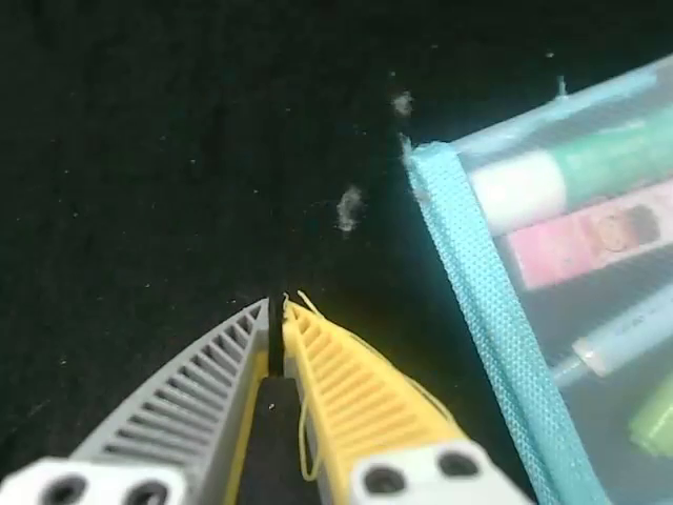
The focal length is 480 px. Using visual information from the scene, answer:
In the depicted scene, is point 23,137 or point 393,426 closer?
point 393,426

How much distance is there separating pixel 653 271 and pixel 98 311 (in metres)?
0.169

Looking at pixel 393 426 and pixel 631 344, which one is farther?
pixel 631 344

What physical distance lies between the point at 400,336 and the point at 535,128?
76 millimetres

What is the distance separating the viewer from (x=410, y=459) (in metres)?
0.076

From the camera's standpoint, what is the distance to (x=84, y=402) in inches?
5.84

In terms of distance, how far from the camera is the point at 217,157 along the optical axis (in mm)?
159

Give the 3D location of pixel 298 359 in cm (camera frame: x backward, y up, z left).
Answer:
(-11.1, -2.6, 0.6)

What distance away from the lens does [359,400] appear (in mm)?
94

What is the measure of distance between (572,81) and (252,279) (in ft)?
0.388

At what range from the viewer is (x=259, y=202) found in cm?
15.4

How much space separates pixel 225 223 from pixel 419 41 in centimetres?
8.7

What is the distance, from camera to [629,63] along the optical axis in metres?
0.150

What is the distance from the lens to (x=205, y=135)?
0.527ft

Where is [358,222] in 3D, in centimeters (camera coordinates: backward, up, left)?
(-15.0, 0.7, -1.0)

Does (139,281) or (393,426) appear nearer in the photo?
(393,426)

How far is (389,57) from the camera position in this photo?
0.159m

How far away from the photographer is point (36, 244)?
0.525 ft

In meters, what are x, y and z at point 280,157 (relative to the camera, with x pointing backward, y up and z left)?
(-0.156, 0.029, 0.015)

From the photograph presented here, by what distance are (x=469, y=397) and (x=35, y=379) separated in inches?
5.25

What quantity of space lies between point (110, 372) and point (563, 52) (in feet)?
0.574
